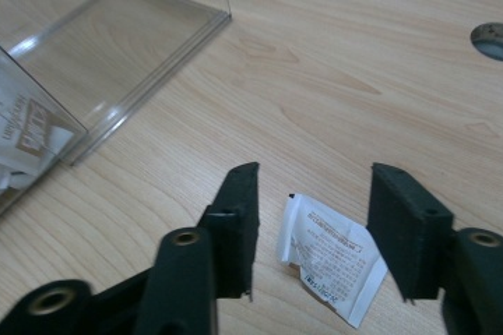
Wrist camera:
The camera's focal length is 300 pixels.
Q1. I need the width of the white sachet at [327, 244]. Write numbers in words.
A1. five centimetres

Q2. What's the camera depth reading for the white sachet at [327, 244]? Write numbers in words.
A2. seventeen centimetres

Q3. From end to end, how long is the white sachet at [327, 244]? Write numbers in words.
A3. six centimetres

